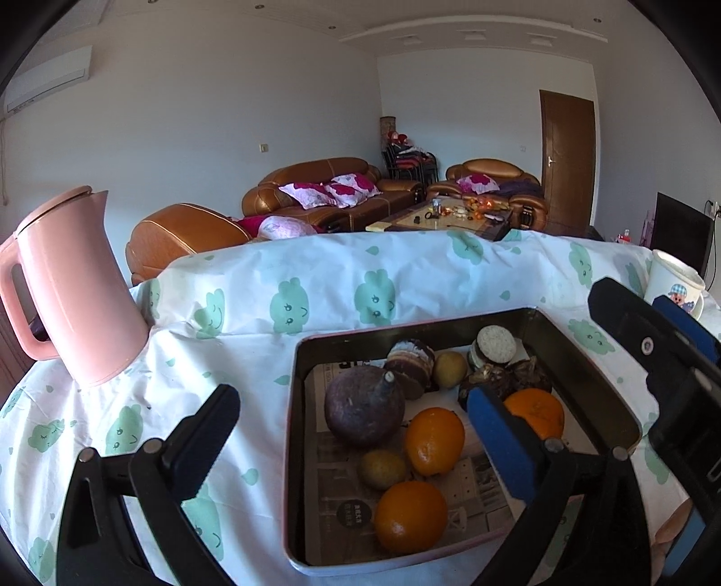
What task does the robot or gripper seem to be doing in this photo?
Picking or sorting produce
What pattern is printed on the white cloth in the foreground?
Green cartoon cloud-like shapes with faces
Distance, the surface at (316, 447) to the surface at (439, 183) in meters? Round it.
3.8m.
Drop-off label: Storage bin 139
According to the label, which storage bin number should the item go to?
The item should go to storage bin 139.
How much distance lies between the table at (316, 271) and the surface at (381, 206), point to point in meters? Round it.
2.5m.
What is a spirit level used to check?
A spirit level is used to check whether a surface is perfectly horizontal or vertical.
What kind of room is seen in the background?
It looks like a living room with brown leather-look sofas and a low table.
